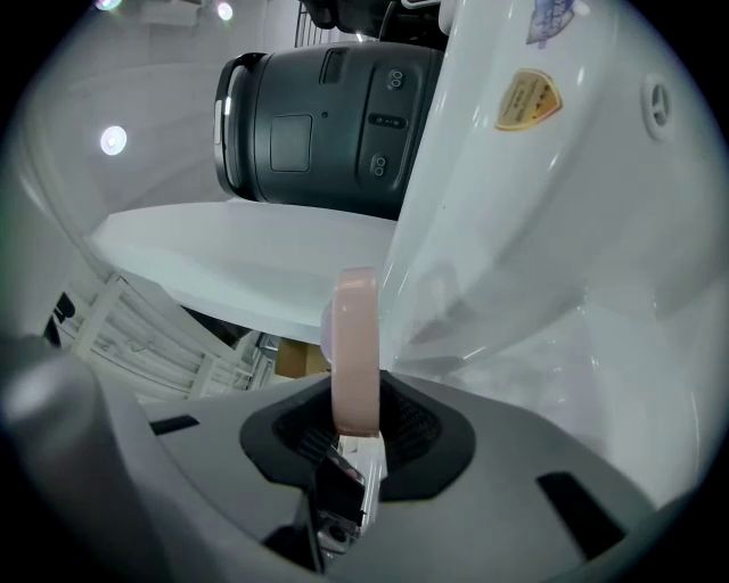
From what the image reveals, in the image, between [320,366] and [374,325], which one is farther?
[320,366]

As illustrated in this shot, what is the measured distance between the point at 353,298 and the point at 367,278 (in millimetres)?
14

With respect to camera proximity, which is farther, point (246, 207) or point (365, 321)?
point (246, 207)

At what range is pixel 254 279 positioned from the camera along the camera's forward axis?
1.055 ft

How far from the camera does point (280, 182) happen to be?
435 mm

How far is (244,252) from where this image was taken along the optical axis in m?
0.306

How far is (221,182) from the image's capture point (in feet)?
1.243

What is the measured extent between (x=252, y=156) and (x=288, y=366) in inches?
53.10

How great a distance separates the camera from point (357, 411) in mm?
78

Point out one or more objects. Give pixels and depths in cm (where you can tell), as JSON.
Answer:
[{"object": "dish", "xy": [355, 343], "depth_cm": 8.8}, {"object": "white sink", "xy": [547, 263]}]

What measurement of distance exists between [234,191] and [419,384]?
673 mm

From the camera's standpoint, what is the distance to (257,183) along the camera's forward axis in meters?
0.439

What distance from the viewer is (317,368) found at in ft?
4.294

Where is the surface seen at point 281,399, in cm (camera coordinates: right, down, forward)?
(-3.8, 5.0, 6.8)

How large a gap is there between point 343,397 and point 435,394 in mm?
47

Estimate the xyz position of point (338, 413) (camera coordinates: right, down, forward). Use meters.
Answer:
(-0.013, 0.065, 0.078)

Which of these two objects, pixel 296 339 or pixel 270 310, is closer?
pixel 270 310

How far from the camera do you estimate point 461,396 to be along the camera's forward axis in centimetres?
6.9
